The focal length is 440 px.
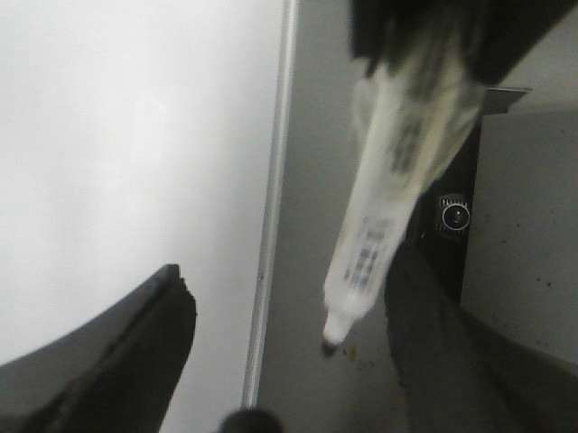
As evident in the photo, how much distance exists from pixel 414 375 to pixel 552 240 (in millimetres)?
549

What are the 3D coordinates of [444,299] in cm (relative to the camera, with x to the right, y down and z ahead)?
(3.5, 2.3, 10.2)

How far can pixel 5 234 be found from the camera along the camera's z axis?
23.6cm

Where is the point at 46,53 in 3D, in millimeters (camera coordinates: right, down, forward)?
(-129, -77, 238)

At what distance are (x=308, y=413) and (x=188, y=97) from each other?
79.2cm

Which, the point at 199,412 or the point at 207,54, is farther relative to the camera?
the point at 199,412

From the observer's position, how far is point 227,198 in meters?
0.34

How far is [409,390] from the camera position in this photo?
111 mm

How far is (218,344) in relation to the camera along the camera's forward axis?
13.69 inches

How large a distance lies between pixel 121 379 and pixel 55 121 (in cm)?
20.7

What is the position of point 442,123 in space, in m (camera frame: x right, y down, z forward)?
(0.031, -0.015, 0.089)

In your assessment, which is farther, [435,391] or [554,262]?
[554,262]

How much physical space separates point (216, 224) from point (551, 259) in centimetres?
44.8

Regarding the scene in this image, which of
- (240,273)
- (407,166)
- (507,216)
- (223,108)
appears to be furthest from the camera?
(507,216)

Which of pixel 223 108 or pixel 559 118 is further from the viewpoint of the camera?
pixel 559 118

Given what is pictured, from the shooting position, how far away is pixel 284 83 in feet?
1.23

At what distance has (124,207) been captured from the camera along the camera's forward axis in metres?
0.28

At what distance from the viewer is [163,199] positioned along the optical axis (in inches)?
11.88

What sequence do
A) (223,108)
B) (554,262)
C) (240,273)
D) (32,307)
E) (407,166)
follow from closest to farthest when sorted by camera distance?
(407,166) < (32,307) < (223,108) < (240,273) < (554,262)

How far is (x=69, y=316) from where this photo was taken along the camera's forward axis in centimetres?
26.5

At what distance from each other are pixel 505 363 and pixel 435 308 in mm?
22

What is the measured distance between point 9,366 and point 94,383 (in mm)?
15

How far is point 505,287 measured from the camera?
0.64 m
